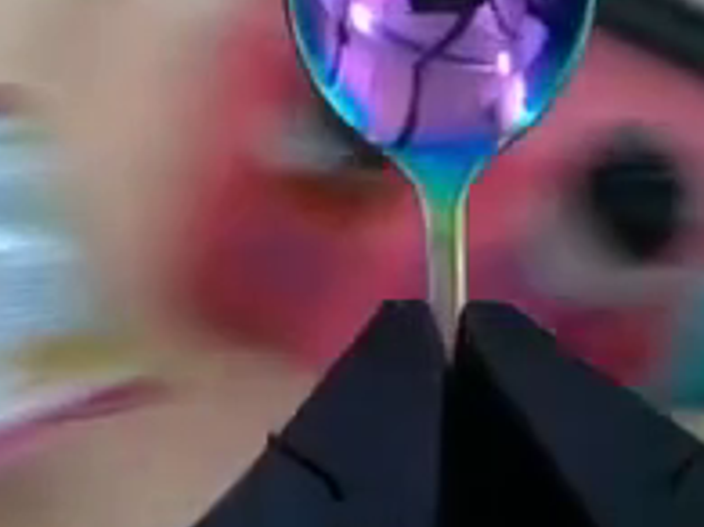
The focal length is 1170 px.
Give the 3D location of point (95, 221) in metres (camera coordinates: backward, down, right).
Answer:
(-0.390, -0.014, -0.086)

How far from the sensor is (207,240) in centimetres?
37.1

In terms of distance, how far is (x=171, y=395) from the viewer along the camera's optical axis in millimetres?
361

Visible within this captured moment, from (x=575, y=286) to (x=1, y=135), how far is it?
7.09 inches

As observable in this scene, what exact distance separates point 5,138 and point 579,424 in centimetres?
27.4

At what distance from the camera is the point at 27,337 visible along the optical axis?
0.284 metres

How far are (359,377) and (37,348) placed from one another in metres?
0.211

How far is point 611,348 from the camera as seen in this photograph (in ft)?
1.249

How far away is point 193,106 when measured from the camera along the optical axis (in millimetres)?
453

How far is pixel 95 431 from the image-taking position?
34.1 cm

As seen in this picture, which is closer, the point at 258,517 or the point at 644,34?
the point at 258,517

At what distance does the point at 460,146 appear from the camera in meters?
0.110

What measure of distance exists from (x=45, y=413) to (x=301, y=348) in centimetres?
12.3

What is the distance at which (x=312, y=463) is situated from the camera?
0.074 metres

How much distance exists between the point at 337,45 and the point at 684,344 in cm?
24.1

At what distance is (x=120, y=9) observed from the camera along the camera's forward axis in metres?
0.471

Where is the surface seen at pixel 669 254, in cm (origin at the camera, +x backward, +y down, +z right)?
(-36.0, -0.3, 9.7)

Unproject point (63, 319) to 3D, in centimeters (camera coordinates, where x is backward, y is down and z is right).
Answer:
(-29.2, 1.4, -7.2)
